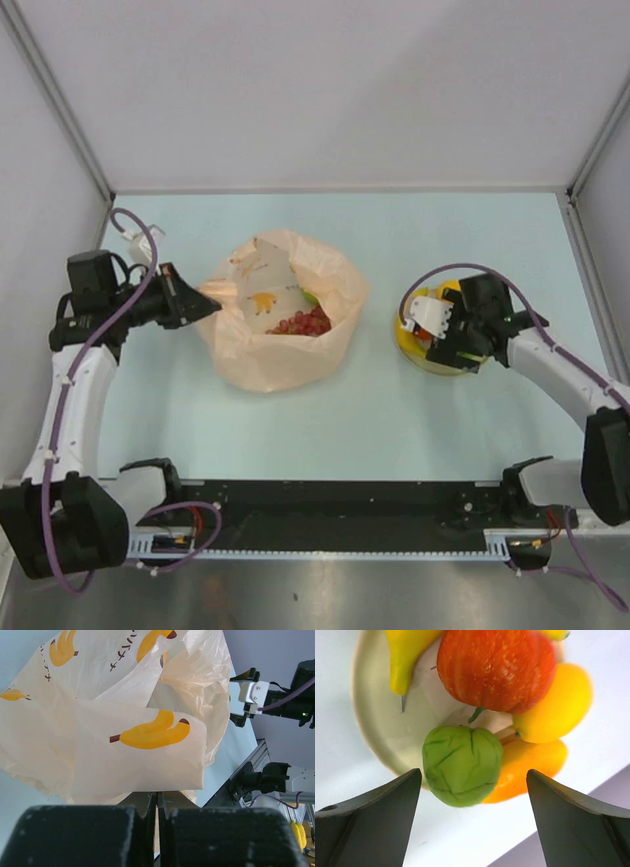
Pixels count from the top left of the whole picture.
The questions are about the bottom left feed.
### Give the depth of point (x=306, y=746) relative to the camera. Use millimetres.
784

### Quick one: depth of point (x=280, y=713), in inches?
17.1

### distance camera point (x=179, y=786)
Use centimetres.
10.0

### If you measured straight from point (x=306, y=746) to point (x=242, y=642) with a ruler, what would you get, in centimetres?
50.3

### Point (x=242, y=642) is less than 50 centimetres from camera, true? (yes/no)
no

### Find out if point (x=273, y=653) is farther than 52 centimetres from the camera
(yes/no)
yes

